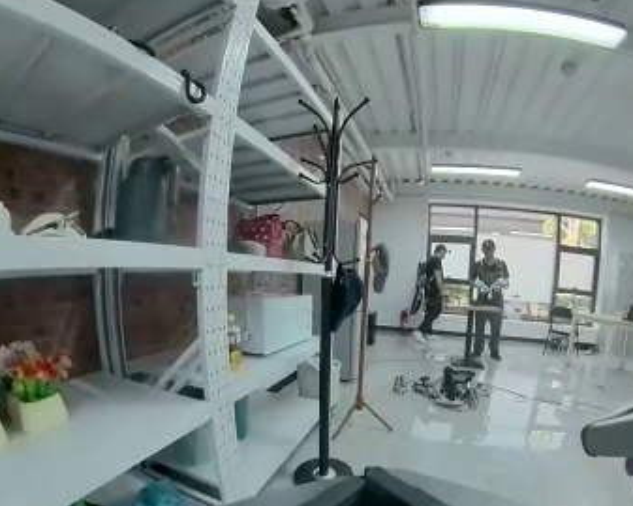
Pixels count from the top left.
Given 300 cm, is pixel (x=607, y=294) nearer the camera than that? No.
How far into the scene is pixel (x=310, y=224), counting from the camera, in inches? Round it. ~106 in.
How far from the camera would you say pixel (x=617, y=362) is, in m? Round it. ~2.70 m.
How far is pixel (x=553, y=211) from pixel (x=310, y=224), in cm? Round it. ~462 cm.
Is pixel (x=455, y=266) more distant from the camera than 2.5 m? Yes.
